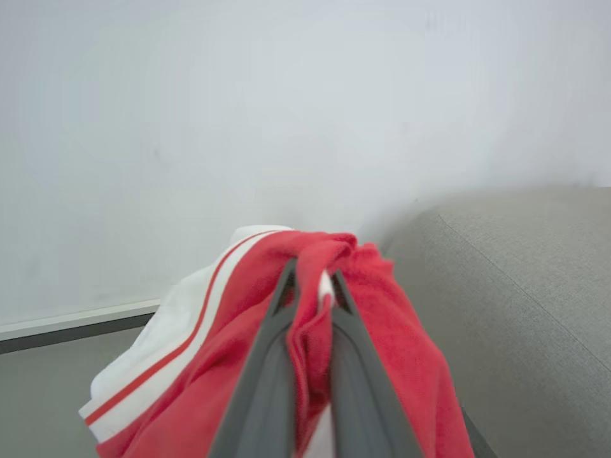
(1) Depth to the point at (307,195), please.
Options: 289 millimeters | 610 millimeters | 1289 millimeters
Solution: 610 millimeters
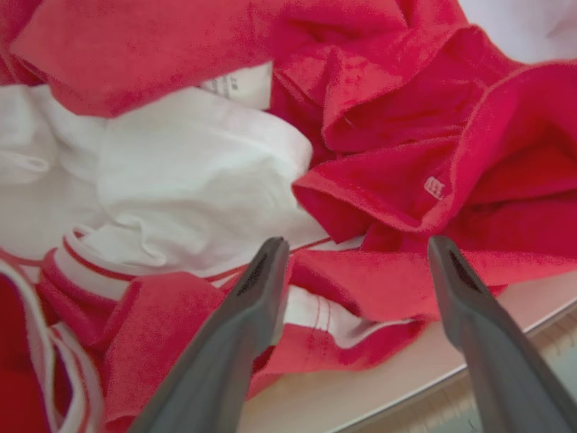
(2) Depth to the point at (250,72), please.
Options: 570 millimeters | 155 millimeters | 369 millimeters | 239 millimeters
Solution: 155 millimeters
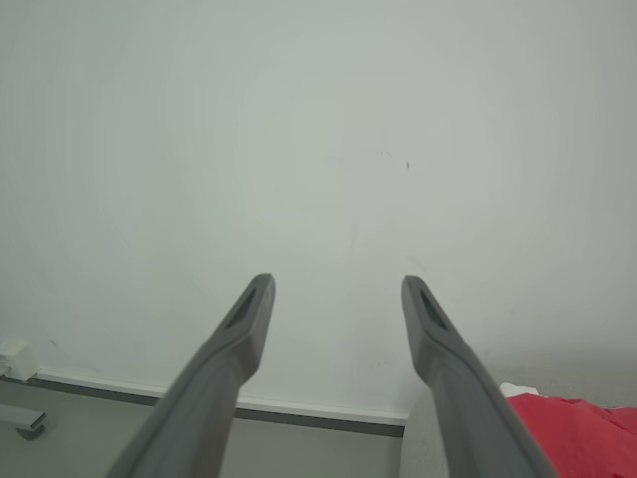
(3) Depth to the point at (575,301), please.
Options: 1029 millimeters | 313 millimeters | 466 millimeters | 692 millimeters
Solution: 466 millimeters
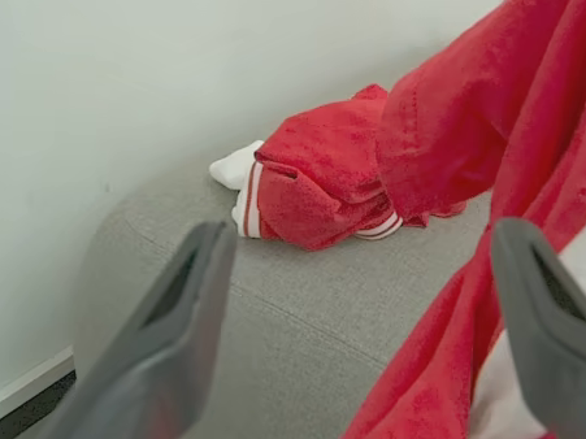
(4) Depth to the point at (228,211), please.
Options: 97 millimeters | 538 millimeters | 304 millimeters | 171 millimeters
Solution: 538 millimeters
